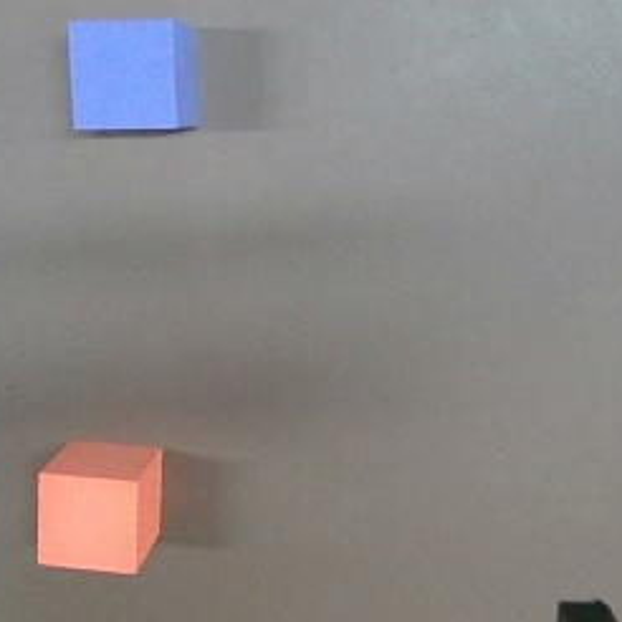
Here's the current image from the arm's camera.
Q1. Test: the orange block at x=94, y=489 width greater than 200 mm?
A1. No

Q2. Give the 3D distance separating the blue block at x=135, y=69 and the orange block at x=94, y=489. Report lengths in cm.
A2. 24.9 cm

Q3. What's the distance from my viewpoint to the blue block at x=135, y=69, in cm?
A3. 53.8 cm

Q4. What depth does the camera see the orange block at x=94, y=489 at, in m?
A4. 0.587 m

